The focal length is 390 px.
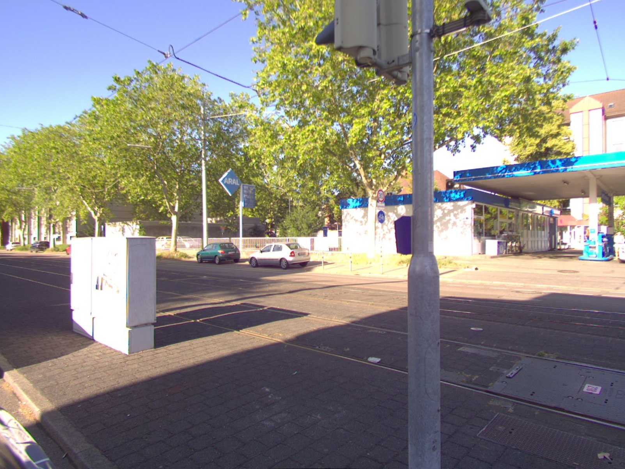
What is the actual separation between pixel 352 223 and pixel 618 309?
21.3 m

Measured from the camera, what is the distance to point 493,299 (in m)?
8.63

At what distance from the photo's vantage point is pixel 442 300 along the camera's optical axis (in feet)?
28.1

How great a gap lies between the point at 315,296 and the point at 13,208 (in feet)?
229

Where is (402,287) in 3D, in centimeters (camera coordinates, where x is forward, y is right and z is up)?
(1177, 274, -155)

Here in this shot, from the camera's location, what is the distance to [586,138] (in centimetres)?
4880

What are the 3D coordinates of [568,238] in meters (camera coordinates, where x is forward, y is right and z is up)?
(47.32, 31.51, -0.45)

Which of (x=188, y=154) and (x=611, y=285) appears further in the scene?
(x=188, y=154)

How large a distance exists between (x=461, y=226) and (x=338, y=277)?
34.7 feet

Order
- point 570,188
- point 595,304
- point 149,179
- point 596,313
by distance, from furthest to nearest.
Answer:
point 149,179 → point 570,188 → point 595,304 → point 596,313

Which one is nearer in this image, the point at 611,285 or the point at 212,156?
the point at 611,285

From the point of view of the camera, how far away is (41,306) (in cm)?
833

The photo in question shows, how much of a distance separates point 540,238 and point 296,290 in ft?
107

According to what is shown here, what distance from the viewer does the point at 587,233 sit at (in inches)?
1931

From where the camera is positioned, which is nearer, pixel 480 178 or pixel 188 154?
pixel 480 178

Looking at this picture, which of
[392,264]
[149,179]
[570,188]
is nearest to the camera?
[392,264]

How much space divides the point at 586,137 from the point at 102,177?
5559cm

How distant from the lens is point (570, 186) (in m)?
25.3

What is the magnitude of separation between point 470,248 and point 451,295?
14.1m

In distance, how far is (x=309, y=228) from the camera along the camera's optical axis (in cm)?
3308

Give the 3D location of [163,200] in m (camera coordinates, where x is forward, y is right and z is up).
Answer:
(38.17, -14.47, 3.22)

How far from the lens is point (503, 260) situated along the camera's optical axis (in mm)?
20586

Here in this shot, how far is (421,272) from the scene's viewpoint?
17.4 m
